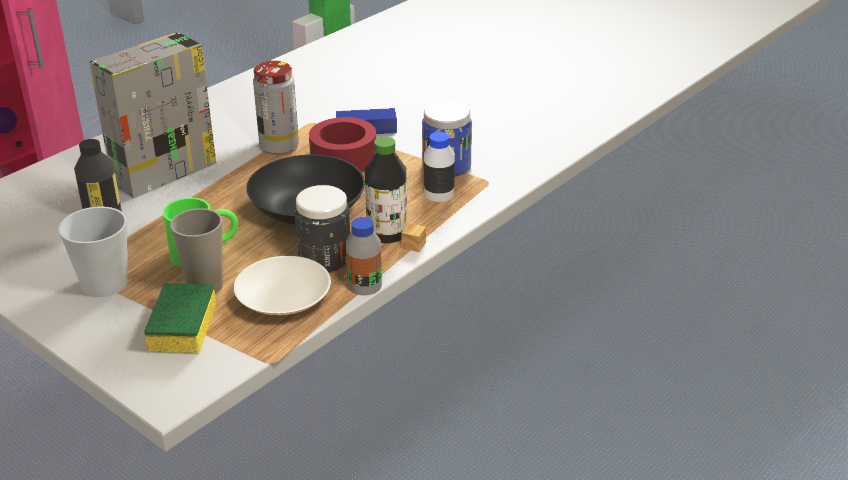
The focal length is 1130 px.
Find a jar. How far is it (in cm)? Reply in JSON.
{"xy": [452, 125], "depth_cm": 176.7}
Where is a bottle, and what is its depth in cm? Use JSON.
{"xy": [363, 258], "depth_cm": 152.6}
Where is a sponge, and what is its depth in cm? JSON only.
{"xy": [180, 318], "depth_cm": 146.4}
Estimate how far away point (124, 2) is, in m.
4.037
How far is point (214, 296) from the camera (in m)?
1.530
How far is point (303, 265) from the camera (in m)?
1.591
